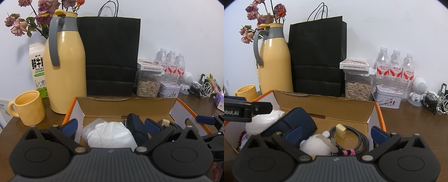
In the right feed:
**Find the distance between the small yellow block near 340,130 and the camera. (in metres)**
~0.212 m.

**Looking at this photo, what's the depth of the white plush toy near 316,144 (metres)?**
~0.152 m.

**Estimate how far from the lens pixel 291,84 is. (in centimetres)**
~40.7 cm.

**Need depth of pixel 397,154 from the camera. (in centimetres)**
~4.9 cm.

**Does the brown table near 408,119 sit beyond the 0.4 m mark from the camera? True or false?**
False.

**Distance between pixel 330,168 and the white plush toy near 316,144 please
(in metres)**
~0.120 m.

